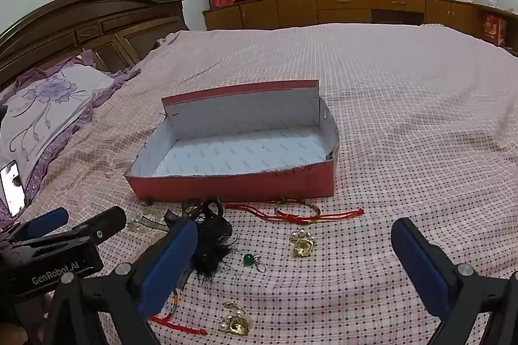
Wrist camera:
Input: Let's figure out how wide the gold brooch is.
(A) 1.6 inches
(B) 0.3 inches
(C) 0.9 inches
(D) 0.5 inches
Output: (C)
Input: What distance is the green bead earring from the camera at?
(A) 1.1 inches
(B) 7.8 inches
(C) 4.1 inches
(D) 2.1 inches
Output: (B)
